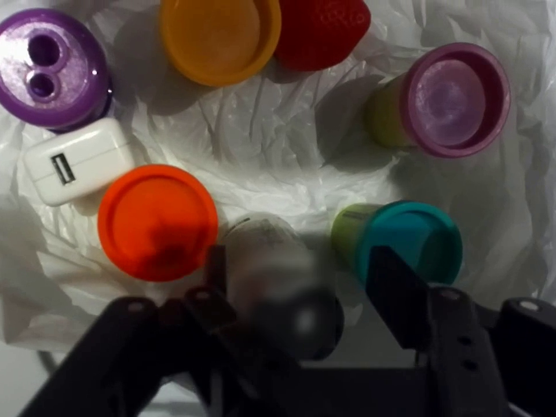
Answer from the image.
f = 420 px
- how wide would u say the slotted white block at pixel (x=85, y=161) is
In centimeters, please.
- Maybe 2.6cm.
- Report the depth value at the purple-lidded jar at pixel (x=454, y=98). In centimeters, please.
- Close to 19.6cm.
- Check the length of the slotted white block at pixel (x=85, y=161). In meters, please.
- It's about 0.044m long.
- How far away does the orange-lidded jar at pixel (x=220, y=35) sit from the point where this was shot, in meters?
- 0.177m.
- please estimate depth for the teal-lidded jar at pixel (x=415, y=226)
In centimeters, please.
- 20.0cm from the camera.
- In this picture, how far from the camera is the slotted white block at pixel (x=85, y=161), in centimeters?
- The depth is 18.2cm.
